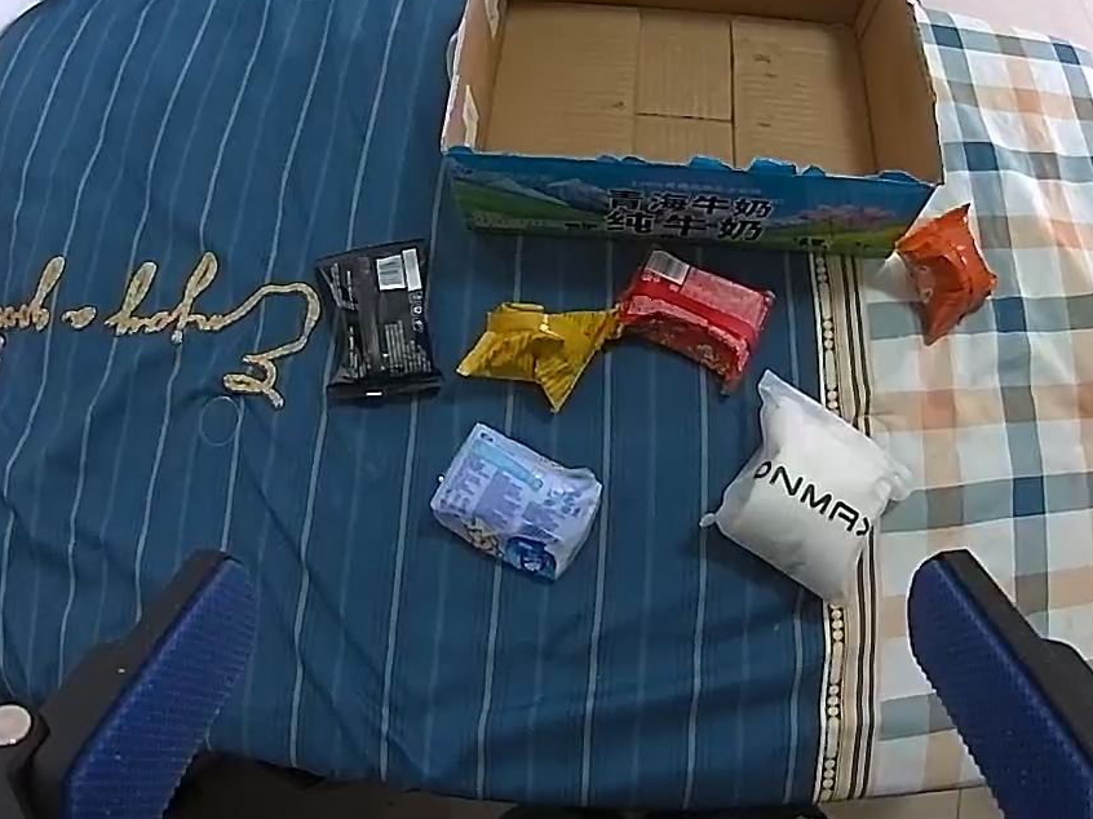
If image x increased to the left instead, would the x of the red snack packet @ (672, 304) minus the x of the black packet @ (377, 287) be negative or positive?
a: negative
b: positive
a
Which way, left or right, should the view swing so the shot moves off the red snack packet @ (672, 304) and onto the black packet @ (377, 287)?
a: right
b: left
b
From the viewpoint of someone looking back toward the camera, is the blue striped cloth @ (240, 118) on their left or right?
a: right
b: left
a
